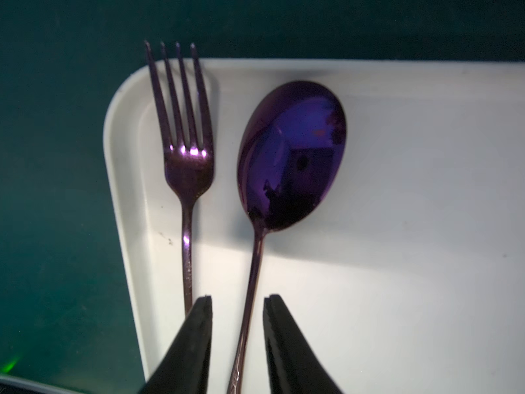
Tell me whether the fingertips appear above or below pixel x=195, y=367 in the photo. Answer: above
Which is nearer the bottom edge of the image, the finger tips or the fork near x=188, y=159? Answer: the finger tips
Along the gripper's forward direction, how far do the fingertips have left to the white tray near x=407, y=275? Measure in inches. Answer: 0.8 inches
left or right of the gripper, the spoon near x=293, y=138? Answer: right
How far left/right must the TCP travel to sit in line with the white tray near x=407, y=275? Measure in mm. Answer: 82 millimetres to the right
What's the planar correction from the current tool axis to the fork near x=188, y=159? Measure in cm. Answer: 2.5 centimetres to the left, 5.5 centimetres up
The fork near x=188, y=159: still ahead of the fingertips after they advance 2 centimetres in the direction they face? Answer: yes
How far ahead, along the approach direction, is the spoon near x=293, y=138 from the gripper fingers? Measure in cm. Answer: 1.8 centimetres
